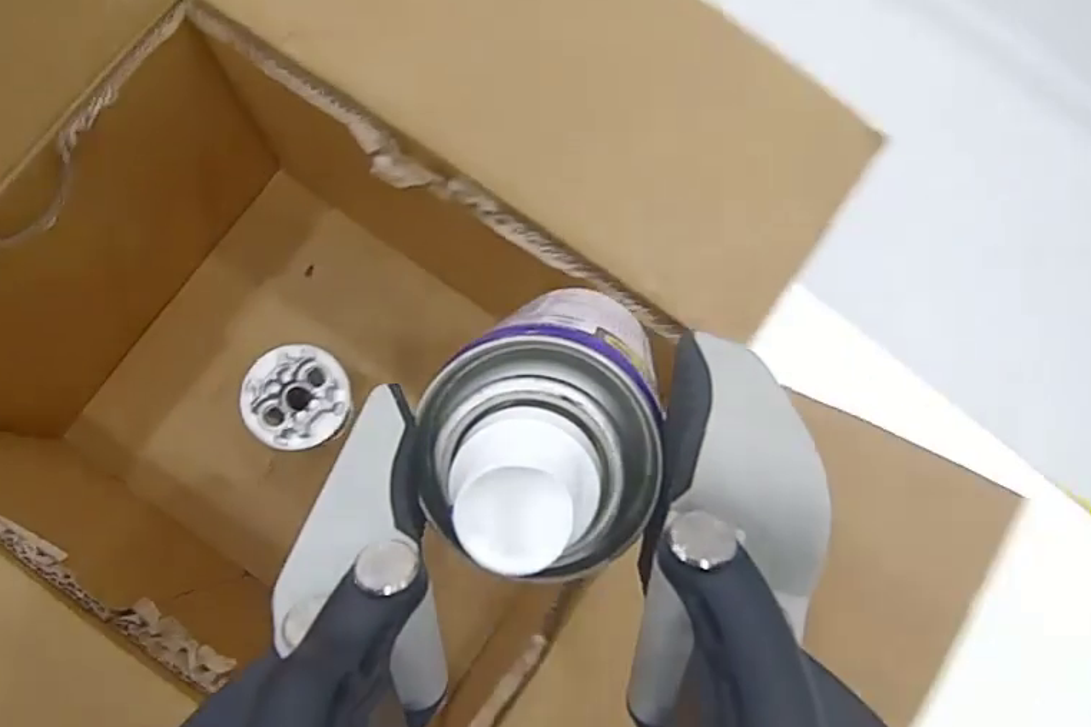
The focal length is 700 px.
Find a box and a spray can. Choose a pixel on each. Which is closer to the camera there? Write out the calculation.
Box: at (530, 6), depth ≈ 30.3 cm
Spray can: at (530, 481), depth ≈ 9.2 cm
Compare the depths: 9.2 < 30.3
Answer: spray can
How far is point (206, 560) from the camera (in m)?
0.386
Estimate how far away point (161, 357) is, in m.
0.427
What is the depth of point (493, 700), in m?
0.271
